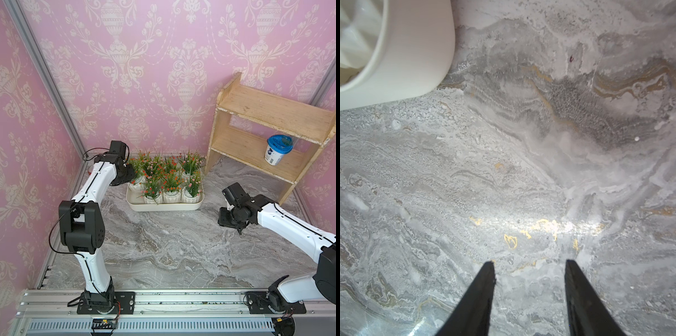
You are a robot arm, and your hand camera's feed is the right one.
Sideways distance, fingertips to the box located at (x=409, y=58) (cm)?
7.6cm left

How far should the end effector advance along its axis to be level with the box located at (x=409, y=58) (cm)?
Approx. 7.3cm

